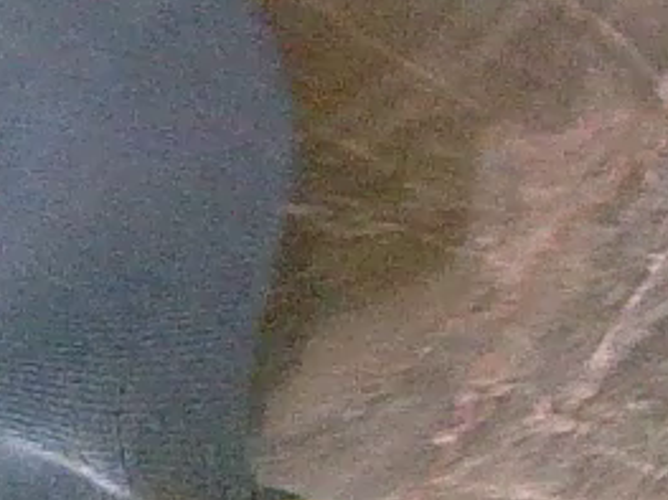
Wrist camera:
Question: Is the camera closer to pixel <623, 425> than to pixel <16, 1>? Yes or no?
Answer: no

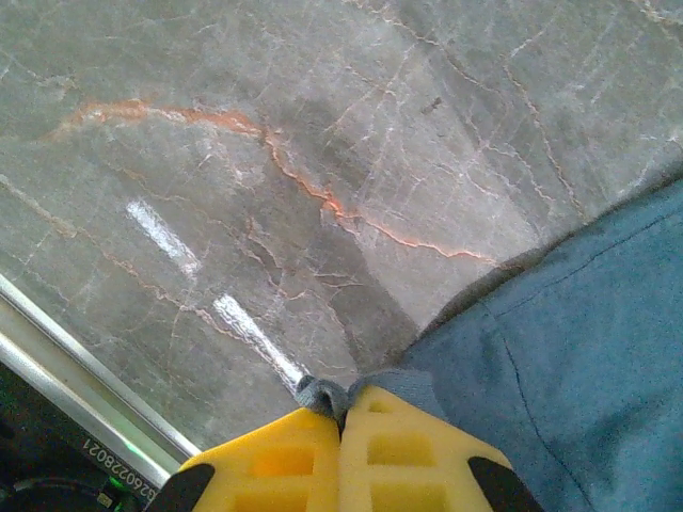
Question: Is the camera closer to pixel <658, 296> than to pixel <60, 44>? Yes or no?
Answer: no

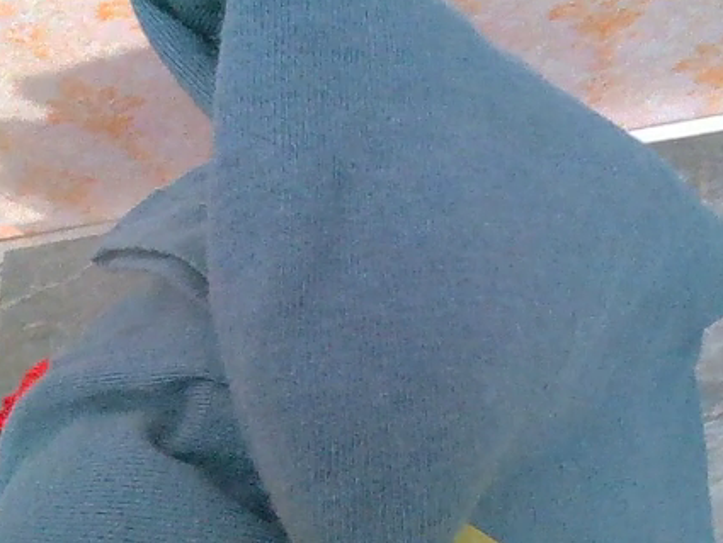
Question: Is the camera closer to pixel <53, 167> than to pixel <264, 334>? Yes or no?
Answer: no

